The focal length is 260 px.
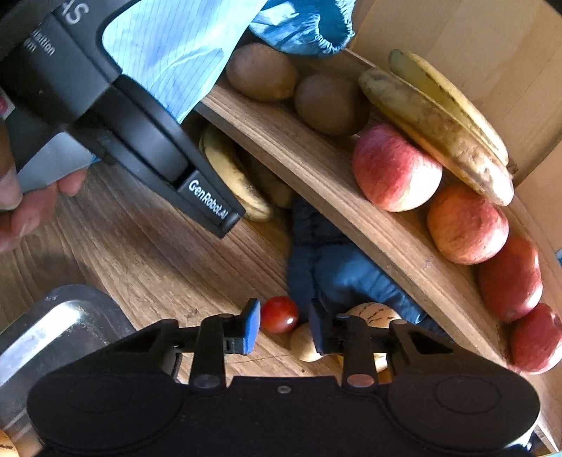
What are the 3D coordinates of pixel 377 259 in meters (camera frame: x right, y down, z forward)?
(0.062, 0.011, 0.167)

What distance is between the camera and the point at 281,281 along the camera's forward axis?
199mm

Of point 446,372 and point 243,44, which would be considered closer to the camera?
point 446,372

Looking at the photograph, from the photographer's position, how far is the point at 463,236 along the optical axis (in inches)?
5.94

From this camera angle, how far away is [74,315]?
120mm

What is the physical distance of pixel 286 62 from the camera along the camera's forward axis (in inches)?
7.10

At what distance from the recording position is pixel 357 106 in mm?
178

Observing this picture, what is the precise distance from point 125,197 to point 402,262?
21.5 centimetres

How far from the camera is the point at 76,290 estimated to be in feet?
0.400

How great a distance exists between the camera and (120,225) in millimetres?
172

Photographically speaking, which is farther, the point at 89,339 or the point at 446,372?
the point at 89,339

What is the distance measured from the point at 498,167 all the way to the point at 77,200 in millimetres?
304

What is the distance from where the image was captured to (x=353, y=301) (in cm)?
18.0

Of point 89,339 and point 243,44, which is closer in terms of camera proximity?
point 89,339

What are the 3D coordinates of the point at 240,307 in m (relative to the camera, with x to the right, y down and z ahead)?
(-0.031, 0.045, 0.177)

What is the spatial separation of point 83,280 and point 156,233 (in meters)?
0.067
